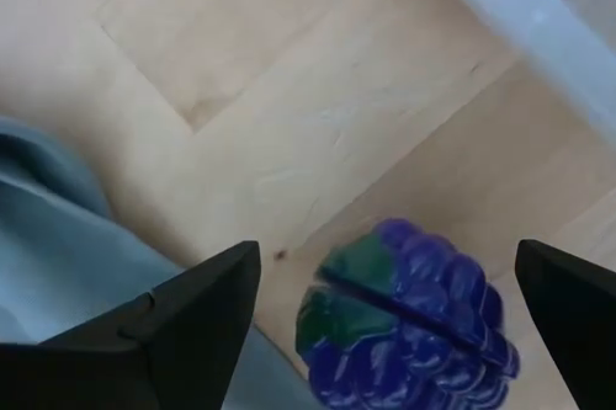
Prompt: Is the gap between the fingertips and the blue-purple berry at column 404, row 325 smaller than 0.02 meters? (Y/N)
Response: N

